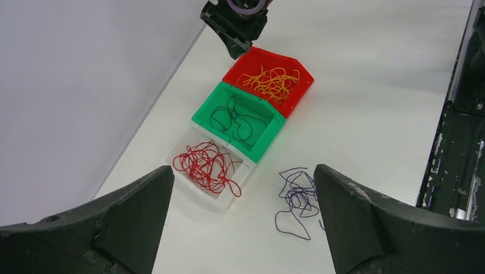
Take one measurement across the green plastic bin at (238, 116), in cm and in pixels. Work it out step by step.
Actual size: about 18.5 cm
Opposite edges: (209, 97), (273, 140)
Size in pixels = sqrt((273 - 209)^2 + (140 - 97)^2) = 77 px
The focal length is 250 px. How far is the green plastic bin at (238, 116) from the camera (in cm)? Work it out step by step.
Distance from the camera = focal length * actual size / size in pixels = 250 * 18.5 / 77 = 60.1 cm
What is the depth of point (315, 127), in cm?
55.5
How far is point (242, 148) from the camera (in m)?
0.516
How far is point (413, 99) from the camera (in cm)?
51.3
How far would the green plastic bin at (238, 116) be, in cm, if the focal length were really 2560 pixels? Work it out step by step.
Distance from the camera = focal length * actual size / size in pixels = 2560 * 18.5 / 77 = 615.1 cm
